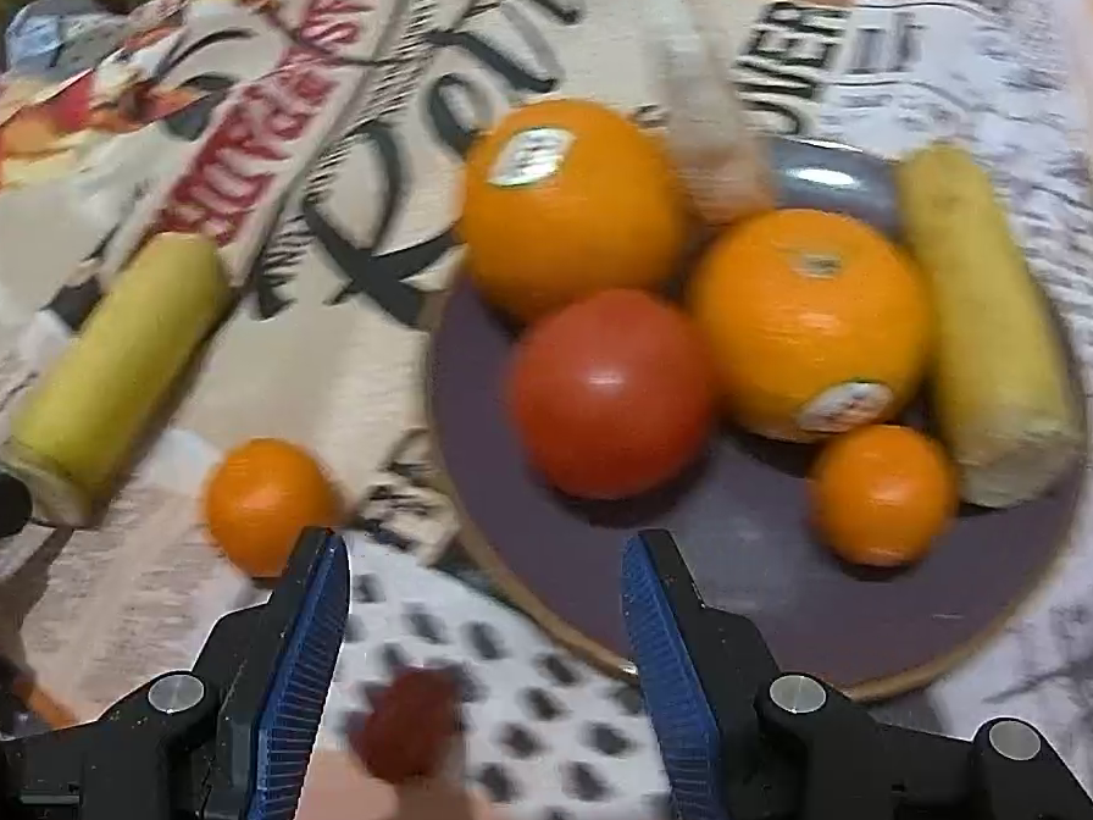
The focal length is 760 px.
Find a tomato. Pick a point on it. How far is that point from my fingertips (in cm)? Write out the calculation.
Where the fingertips would meet: at (485, 576), depth: about 12.9 cm
Tomato: at (612, 393), depth: about 16.2 cm
Ahead = object depth - fingertip depth = 16.2 - 12.9 = 3.3 cm
Right of the fingertips: about 2.8 cm
Down from the fingertips: about -3.1 cm
Straight-line distance = sqrt(ahead^2 + right^2 + down^2) = sqrt(3.3^2 + 2.8^2 + (-3.1)^2) = 5.3 cm
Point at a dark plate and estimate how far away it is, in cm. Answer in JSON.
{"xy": [877, 636], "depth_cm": 14.6}
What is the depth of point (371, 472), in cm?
21.3
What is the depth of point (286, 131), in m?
0.33
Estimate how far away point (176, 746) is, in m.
0.07
